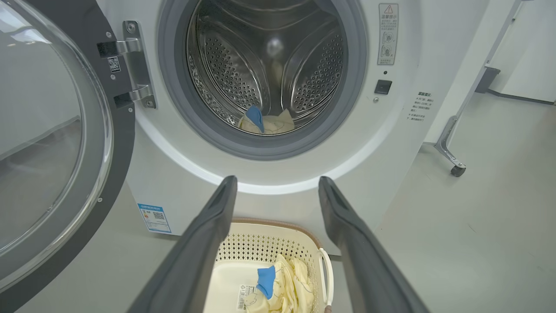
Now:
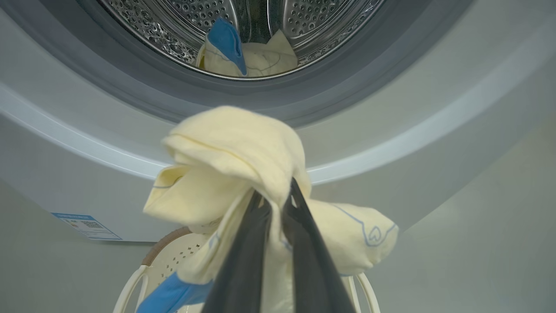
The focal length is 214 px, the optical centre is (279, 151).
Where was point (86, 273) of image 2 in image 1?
[141, 256]
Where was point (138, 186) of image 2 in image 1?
[199, 186]
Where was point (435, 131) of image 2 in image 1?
[355, 159]
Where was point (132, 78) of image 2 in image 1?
[212, 130]
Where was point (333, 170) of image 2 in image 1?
[307, 183]
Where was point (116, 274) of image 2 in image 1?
[162, 259]
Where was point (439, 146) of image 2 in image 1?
[360, 168]
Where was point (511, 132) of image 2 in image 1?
[398, 161]
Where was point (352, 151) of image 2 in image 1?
[316, 171]
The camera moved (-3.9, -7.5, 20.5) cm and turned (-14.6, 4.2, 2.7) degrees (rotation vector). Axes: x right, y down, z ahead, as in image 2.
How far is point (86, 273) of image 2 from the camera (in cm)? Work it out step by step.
In image 1: (141, 256)
Lens distortion: too large to triangulate
Depth by eye ≈ 37.7 cm
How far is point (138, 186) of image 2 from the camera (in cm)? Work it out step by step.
In image 1: (199, 186)
Lens distortion: small
Without the rotation = (199, 186) rotated by (14.6, -4.2, -2.7) degrees = (182, 136)
Shift in y = 136 - 186 = -50 px
Pixels from centre = 136 - 151 = -15 px
Depth = (focal length · move down - pixels from centre · move ahead) / shift = (214 · (-7.5) - (-15) · 20.5) / (-50) = (-1605 - (-307.5)) / (-50) = -1297.5 / (-50) = 25.9 cm
